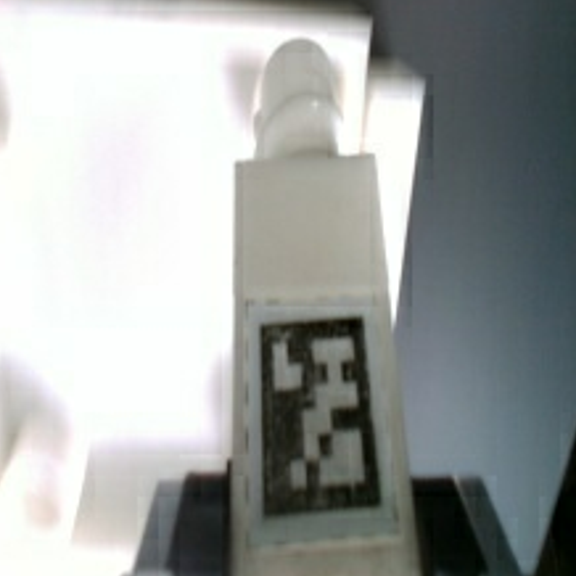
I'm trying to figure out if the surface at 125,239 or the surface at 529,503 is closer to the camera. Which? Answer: The surface at 125,239.
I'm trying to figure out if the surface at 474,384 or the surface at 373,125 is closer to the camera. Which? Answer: The surface at 373,125.
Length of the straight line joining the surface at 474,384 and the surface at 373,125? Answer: 13 centimeters.
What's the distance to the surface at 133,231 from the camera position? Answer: 20 centimeters.
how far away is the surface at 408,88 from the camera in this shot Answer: 19 centimeters.
